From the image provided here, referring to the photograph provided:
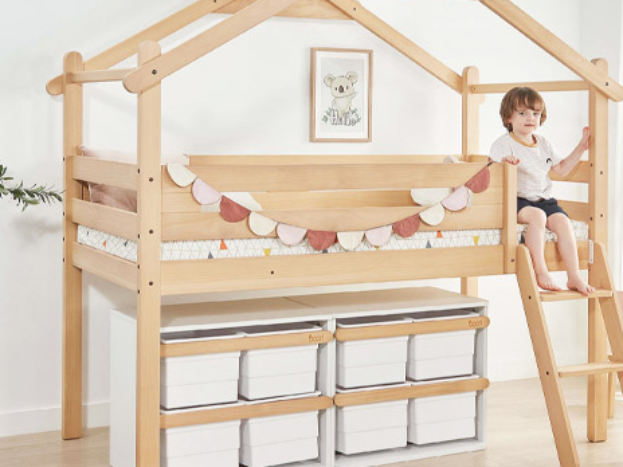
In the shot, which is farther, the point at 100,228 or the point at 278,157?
the point at 278,157

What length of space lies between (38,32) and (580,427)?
8.58 feet

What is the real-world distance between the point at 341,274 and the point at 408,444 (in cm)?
77

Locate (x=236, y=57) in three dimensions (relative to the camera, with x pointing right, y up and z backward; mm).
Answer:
(-311, 736, -4259)

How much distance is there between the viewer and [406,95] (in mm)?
4627

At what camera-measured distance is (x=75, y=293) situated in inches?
155

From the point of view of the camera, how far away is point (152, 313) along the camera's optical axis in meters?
3.13

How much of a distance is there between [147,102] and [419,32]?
1.92 metres

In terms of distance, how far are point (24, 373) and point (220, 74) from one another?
4.68 ft

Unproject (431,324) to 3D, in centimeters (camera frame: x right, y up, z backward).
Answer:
(43, -32, -366)

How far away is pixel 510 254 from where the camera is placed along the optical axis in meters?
3.67

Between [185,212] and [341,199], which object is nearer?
[185,212]

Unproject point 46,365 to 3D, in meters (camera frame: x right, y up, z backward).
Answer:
(-1.04, -0.52, -4.06)

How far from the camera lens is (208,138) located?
4.24 metres

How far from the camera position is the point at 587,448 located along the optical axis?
149 inches

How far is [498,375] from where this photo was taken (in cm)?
488

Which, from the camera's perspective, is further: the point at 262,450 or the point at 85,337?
the point at 85,337

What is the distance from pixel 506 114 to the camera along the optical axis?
3.84 m

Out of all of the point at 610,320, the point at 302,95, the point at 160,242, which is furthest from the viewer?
the point at 302,95

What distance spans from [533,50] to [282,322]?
86.2 inches

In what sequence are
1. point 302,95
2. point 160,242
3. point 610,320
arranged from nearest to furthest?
point 160,242, point 610,320, point 302,95

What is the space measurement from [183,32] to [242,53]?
0.26 metres

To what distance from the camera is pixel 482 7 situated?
187 inches
